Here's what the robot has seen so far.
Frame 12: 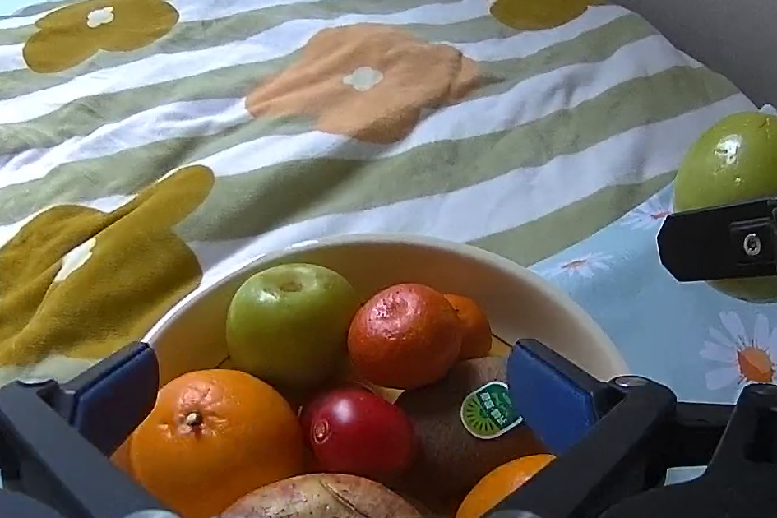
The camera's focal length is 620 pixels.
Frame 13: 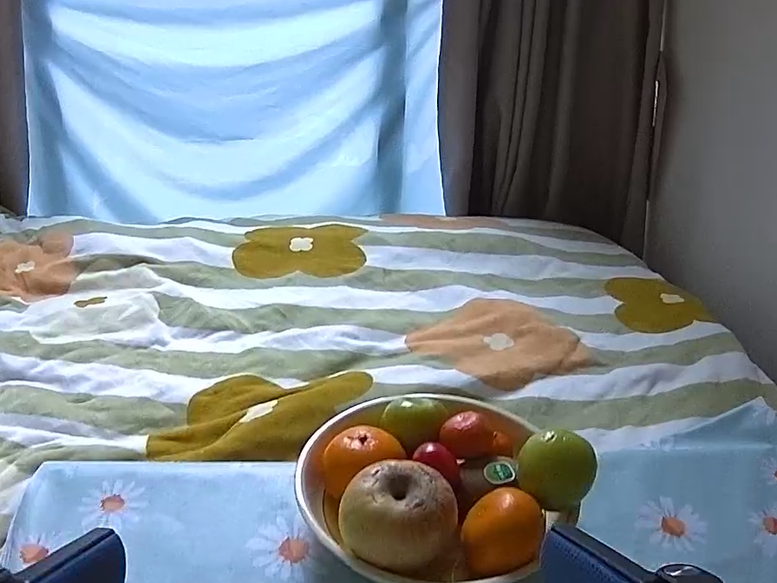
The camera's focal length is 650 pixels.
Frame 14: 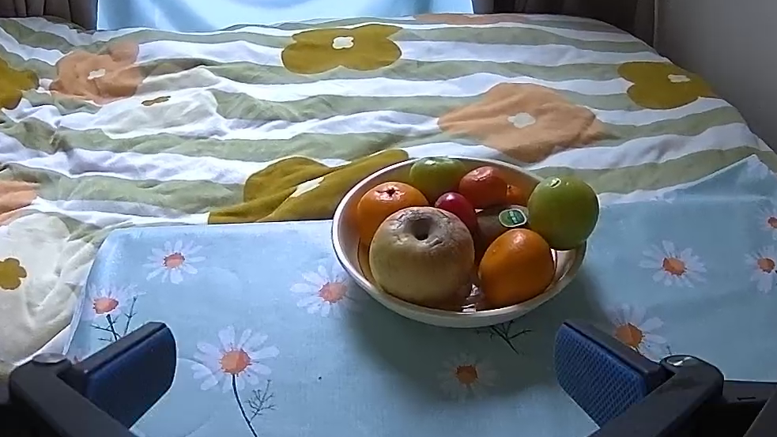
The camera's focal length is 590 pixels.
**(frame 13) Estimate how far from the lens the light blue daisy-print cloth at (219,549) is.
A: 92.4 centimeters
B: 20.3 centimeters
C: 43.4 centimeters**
C

